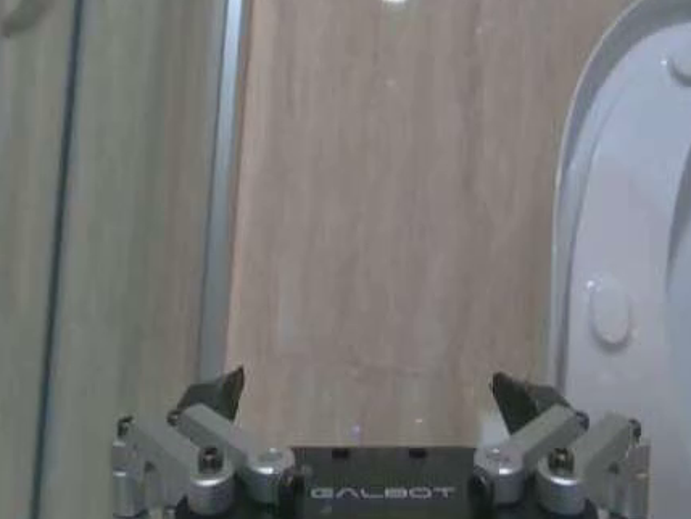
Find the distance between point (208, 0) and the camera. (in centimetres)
Maybe 76.2 cm.
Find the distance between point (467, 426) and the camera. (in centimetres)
Maybe 77.8 cm.
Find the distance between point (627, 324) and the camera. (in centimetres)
Maybe 42.6 cm.
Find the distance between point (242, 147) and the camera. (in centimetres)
Maybe 80.9 cm.
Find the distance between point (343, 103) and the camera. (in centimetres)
Maybe 79.4 cm.
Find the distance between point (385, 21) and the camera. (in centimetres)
Maybe 79.1 cm.
